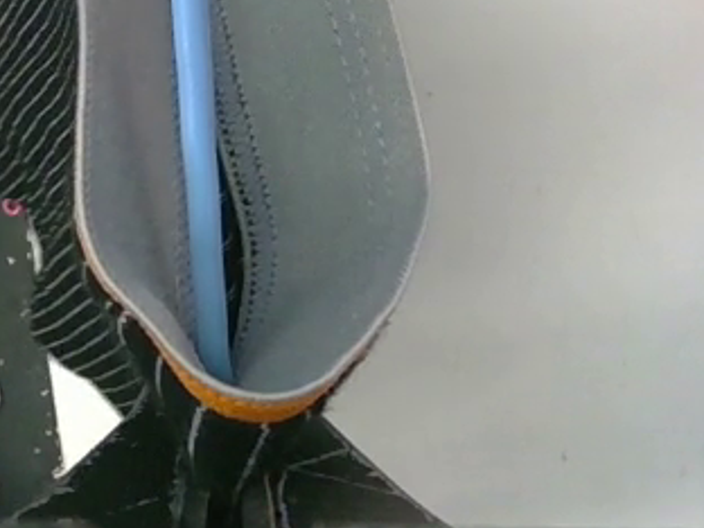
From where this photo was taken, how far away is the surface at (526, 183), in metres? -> Roughly 0.419 m.
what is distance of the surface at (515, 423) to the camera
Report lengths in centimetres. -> Roughly 41.7 cm.
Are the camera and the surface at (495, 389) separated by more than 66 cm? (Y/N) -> N.
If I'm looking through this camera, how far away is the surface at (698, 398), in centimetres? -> Roughly 42.7 cm.
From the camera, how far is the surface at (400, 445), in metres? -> Roughly 0.410 m.
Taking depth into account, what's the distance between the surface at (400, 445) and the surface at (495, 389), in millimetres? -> Roughly 46 mm.
